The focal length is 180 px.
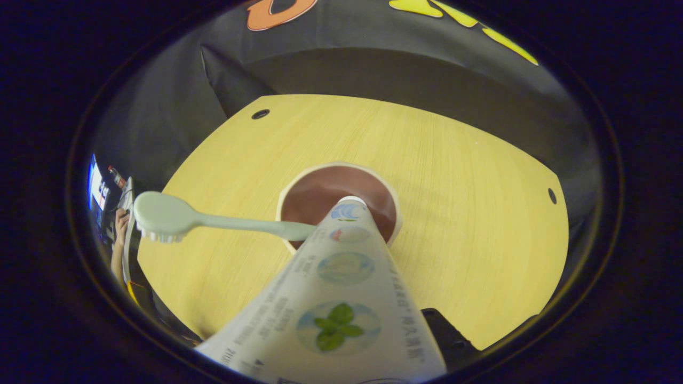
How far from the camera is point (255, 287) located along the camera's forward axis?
160 millimetres

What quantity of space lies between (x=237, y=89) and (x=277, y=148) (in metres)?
0.51

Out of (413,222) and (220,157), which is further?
(220,157)

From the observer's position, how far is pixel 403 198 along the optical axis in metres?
0.21

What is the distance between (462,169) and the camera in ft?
0.76

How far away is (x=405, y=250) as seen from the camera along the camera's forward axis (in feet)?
0.58

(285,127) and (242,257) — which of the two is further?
(285,127)

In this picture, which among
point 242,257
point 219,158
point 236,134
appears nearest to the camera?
point 242,257

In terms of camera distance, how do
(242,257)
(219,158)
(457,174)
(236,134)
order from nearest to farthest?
(242,257) → (457,174) → (219,158) → (236,134)

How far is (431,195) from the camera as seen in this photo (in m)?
0.21

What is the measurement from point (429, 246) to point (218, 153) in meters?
0.44

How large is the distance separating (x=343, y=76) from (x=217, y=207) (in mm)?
432

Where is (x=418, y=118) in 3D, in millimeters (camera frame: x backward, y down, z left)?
(-314, -197, -167)

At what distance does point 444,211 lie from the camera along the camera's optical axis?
7.76 inches

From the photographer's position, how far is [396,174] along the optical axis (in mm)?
234

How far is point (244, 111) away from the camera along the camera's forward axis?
41.3cm

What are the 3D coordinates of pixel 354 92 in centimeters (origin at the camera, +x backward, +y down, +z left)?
(-37.1, -31.2, -2.9)

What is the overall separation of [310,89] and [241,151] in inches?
11.51

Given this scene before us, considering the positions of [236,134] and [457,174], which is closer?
[457,174]

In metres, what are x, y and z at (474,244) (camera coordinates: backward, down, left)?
(-0.167, 0.072, -0.172)

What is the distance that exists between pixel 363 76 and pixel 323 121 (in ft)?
0.59

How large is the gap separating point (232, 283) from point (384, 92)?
52.3cm

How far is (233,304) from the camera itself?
142 millimetres
